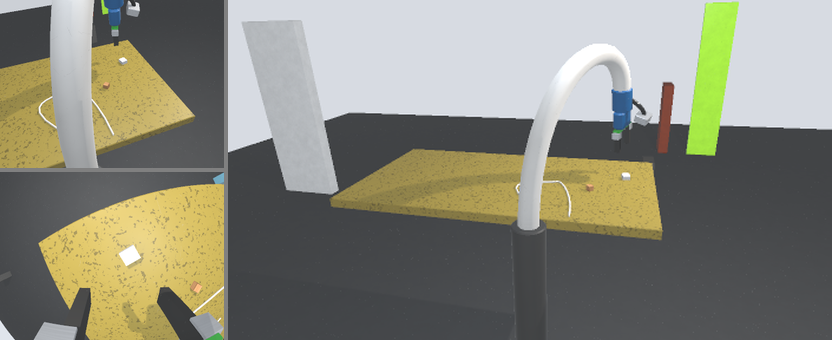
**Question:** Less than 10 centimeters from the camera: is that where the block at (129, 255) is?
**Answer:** nope

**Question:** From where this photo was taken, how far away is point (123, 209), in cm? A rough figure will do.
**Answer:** 18 centimeters

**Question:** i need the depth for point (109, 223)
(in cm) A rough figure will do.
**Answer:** 19 centimeters

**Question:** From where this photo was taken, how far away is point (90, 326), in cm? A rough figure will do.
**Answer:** 24 centimeters

